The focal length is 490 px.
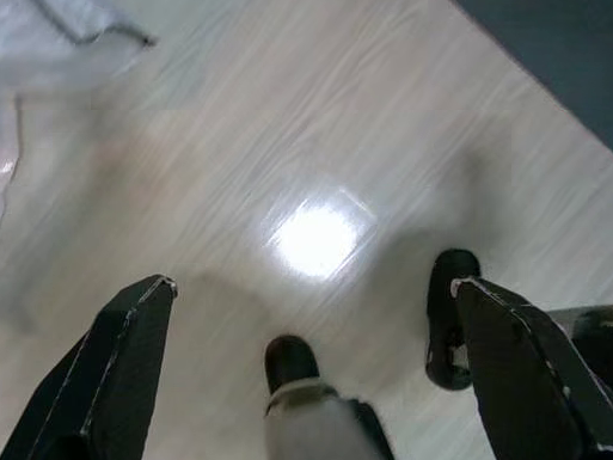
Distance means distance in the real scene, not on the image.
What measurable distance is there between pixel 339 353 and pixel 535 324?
55.1 cm

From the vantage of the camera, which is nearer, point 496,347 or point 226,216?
point 496,347

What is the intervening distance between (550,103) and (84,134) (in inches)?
22.73

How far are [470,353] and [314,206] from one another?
50.9 centimetres

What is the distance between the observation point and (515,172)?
640 mm

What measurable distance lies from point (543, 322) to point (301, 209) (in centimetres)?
52.9

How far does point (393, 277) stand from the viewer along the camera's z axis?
61.9 cm

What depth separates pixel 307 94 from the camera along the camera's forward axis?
0.601 metres

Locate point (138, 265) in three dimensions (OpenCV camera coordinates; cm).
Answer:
(-20.7, 4.4, 59.0)

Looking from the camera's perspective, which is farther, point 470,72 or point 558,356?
point 470,72

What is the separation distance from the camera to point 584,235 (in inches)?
25.58

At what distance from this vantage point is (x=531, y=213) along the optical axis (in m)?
0.644

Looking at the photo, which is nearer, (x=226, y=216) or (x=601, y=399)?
(x=601, y=399)

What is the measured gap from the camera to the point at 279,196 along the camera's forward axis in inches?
23.91

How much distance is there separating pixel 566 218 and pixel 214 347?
0.484 m

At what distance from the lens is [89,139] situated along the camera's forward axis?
0.563 meters

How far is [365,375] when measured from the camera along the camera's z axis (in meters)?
0.622

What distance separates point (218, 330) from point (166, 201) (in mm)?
172

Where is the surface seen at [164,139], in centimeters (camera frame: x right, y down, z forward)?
(-17.2, -10.9, 58.4)

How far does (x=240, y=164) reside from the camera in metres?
0.601

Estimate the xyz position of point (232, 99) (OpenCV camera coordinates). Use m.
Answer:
(-0.090, -0.158, 0.592)
